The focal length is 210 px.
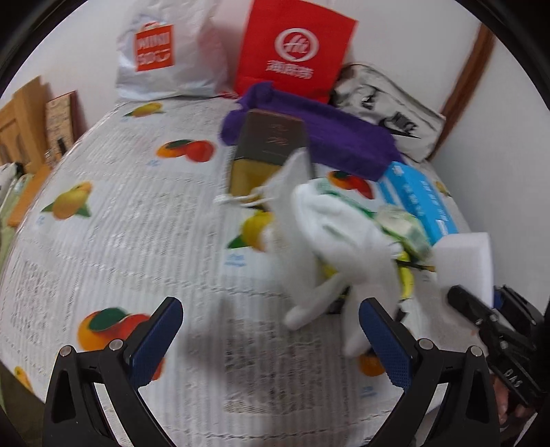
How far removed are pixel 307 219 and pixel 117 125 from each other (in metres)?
0.370

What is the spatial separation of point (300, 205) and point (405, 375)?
11.6 centimetres

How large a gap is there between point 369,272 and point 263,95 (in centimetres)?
41.2

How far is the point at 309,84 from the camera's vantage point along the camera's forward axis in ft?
1.258

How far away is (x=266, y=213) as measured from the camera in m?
0.225

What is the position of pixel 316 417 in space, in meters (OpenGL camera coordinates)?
(0.036, -0.143, -0.120)

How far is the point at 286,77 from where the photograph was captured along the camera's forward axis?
37.1 cm

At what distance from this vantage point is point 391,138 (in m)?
0.411

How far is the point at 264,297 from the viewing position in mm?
172

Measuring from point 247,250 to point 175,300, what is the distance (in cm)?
10.0

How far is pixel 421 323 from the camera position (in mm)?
191

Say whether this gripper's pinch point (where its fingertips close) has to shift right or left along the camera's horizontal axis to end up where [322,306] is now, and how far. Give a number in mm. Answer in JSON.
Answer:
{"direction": "right", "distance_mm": 40}

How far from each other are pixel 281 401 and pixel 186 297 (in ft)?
0.365

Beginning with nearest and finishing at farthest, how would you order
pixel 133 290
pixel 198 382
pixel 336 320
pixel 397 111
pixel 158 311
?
pixel 158 311 → pixel 198 382 → pixel 133 290 → pixel 336 320 → pixel 397 111

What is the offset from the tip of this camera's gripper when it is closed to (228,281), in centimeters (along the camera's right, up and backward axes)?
(-3.6, -0.1, -4.1)

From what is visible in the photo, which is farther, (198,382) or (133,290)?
(133,290)

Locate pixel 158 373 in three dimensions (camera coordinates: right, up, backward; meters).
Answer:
(-0.083, -0.099, -0.115)

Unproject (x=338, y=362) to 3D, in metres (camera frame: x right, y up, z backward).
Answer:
(0.057, -0.105, -0.152)

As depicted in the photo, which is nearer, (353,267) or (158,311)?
(158,311)

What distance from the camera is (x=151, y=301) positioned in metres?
0.145

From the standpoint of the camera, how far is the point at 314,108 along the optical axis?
0.402 meters

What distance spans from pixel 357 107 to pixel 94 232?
55.4cm

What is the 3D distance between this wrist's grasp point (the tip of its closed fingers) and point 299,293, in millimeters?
39

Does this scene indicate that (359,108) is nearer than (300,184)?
No

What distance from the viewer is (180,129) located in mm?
280

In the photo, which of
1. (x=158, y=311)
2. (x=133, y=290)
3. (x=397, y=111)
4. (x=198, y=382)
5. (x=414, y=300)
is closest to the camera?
(x=158, y=311)

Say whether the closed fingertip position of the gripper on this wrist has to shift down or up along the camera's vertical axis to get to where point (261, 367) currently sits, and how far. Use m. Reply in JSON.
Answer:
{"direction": "down", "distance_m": 0.063}
